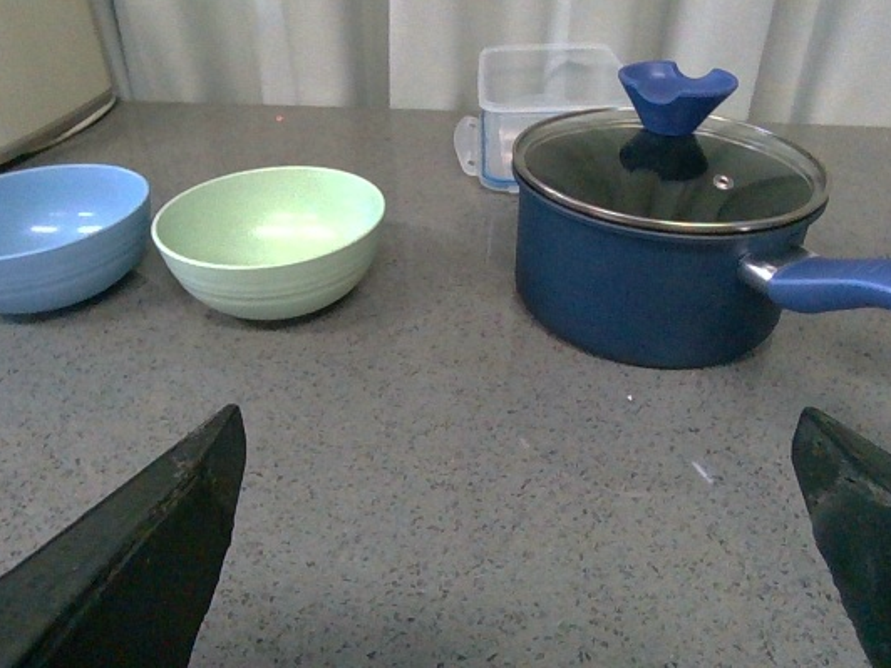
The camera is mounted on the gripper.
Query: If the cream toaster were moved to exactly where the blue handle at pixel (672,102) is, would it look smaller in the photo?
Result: no
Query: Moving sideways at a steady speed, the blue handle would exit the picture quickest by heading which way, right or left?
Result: right
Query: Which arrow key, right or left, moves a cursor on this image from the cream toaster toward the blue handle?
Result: right
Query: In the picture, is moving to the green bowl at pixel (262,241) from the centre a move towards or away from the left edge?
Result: towards
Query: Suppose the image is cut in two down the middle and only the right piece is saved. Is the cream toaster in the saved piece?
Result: no
